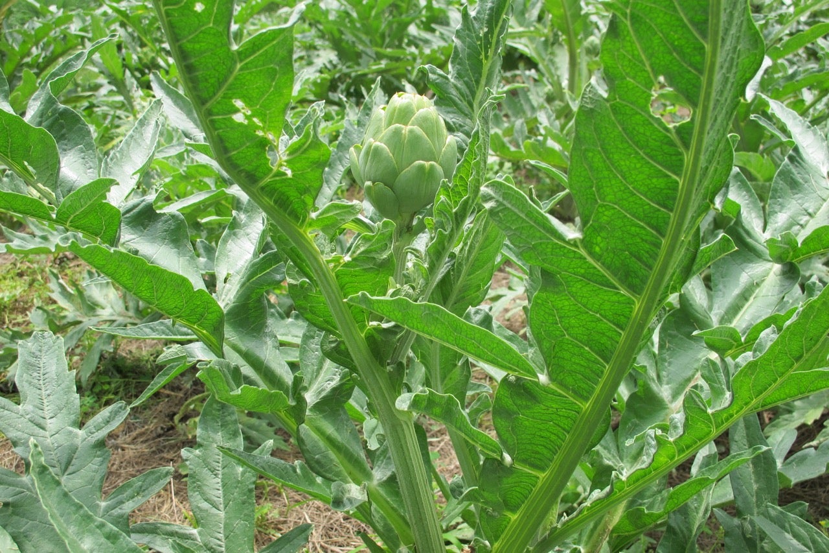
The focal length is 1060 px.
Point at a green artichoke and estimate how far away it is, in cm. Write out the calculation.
Pixel: (405, 157)
Edge pixels: (390, 218), (418, 95)
Span in pixels = √((418 - 390)² + (218 - 95)²) = 126 px
Physical span ≈ 9.6 cm
Distance = focal length · physical span / span in pixels = 1060 · 9.6 / 126 = 80.8 cm
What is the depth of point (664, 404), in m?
0.984
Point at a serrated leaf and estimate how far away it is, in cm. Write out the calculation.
Pixel: (449, 331)
Edge pixels: (351, 296), (535, 368)
Span in pixels = √((535 - 351)² + (368 - 296)²) = 198 px
Physical span ≈ 13.5 cm
Distance = focal length · physical span / span in pixels = 1060 · 13.5 / 198 = 72.3 cm
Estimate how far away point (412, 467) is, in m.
0.850
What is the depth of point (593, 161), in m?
0.696
